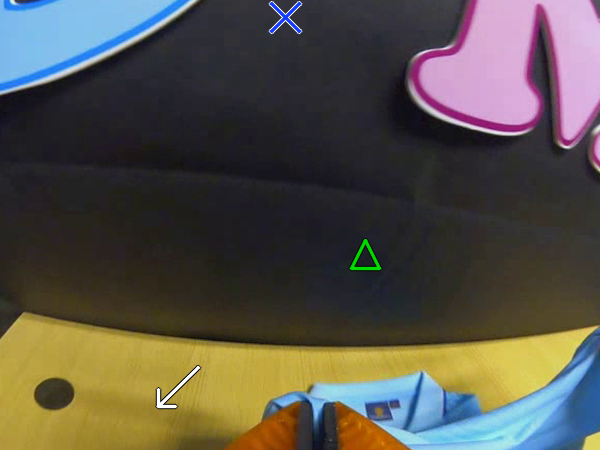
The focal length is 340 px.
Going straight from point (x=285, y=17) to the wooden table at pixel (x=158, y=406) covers 369 mm.
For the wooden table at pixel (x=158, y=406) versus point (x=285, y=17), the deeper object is the wooden table at pixel (x=158, y=406).
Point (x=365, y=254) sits 256 mm from the camera.
